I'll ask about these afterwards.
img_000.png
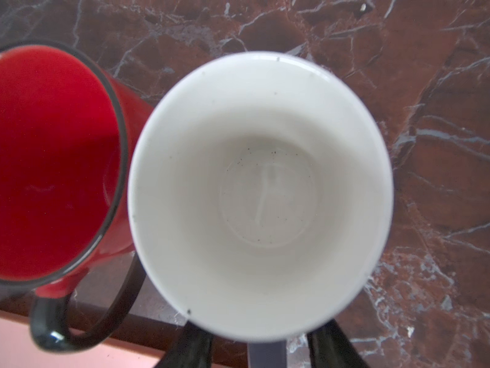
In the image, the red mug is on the left.
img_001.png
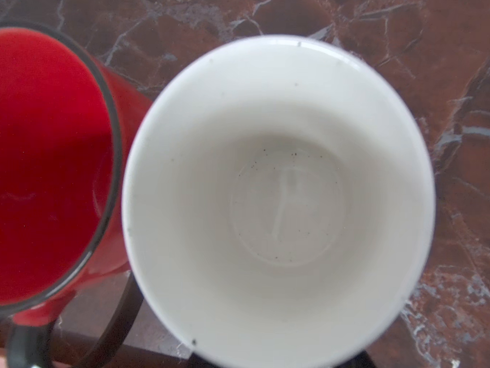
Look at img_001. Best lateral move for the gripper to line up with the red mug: left.
